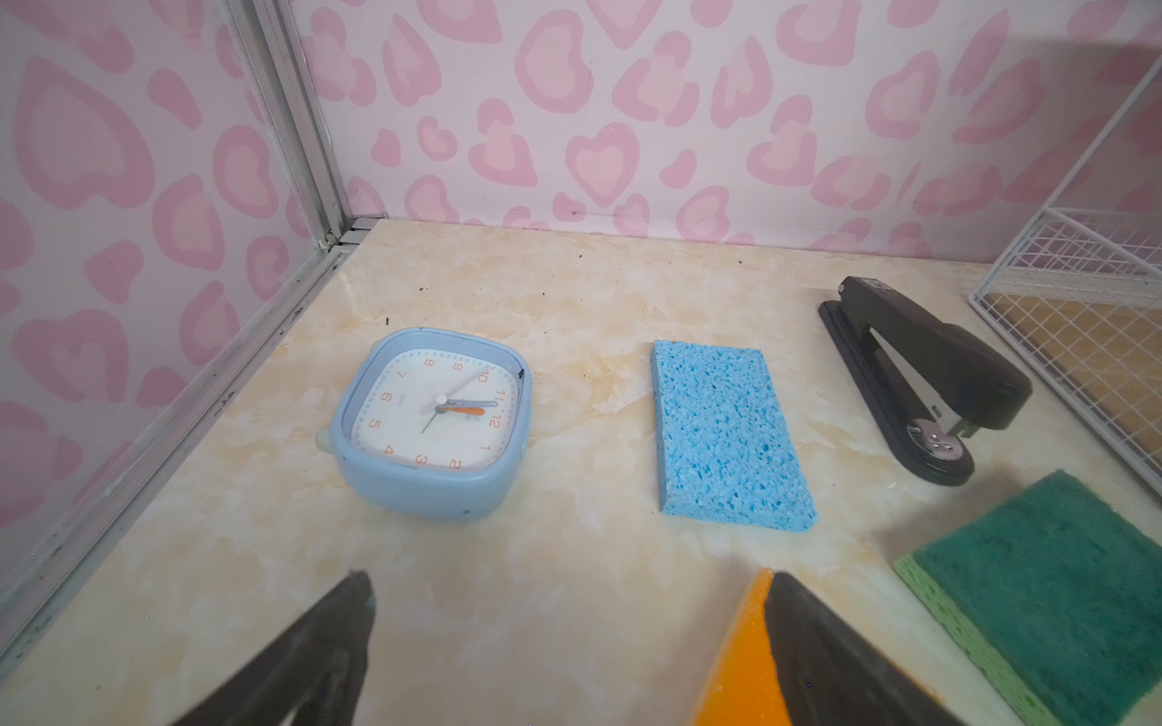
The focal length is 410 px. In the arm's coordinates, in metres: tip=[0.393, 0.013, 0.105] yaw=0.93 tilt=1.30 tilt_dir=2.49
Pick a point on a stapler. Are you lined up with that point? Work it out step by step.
Stapler: at (938, 384)
Spot straight below the gripper: (550, 699)
Gap right in the picture ~ 0.216 m
Gap up in the picture ~ 0.125 m
Picture right, in the arm's axes = (cos(yaw), sin(yaw)) = (cos(0.93), sin(0.93)) = (0.598, 0.802)
Picture up, in the arm's axes = (-sin(yaw), cos(yaw)) = (-0.802, 0.598)
Move = gap right * picture right + gap up * picture up = 0.216 * (0.598, 0.802) + 0.125 * (-0.802, 0.598) = (0.029, 0.248) m
New position = tip + move = (0.393, 0.013) + (0.029, 0.248) = (0.422, 0.261) m
Distance to move = sqrt(0.029**2 + 0.248**2) = 0.250 m
Lined up (within 0.02 m)? 0.250 >= 0.02, so no
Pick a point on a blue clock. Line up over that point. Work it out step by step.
Blue clock: at (425, 437)
Spot straight below the gripper: (550, 699)
Gap right in the picture ~ -0.064 m
Gap up in the picture ~ 0.089 m
Picture right, in the arm's axes = (cos(yaw), sin(yaw)) = (cos(0.93), sin(0.93)) = (0.598, 0.802)
Picture up, in the arm's axes = (-sin(yaw), cos(yaw)) = (-0.802, 0.598)
Move = gap right * picture right + gap up * picture up = -0.064 * (0.598, 0.802) + 0.089 * (-0.802, 0.598) = (-0.110, 0.002) m
New position = tip + move = (0.393, 0.013) + (-0.110, 0.002) = (0.283, 0.015) m
Distance to move = sqrt((-0.110)**2 + 0.002**2) = 0.110 m
Lined up before moving (within 0.02 m)? 0.110 >= 0.02, so no
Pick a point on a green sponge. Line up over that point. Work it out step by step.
Green sponge: at (1038, 585)
Spot straight below the gripper: (550, 699)
Gap right in the picture ~ 0.216 m
Gap up in the picture ~ 0.034 m
Picture right, in the arm's axes = (cos(yaw), sin(yaw)) = (cos(0.93), sin(0.93)) = (0.598, 0.802)
Picture up, in the arm's axes = (-sin(yaw), cos(yaw)) = (-0.802, 0.598)
Move = gap right * picture right + gap up * picture up = 0.216 * (0.598, 0.802) + 0.034 * (-0.802, 0.598) = (0.102, 0.194) m
New position = tip + move = (0.393, 0.013) + (0.102, 0.194) = (0.495, 0.207) m
Distance to move = sqrt(0.102**2 + 0.194**2) = 0.219 m
Lined up before moving (within 0.02 m)? 0.219 >= 0.02, so no
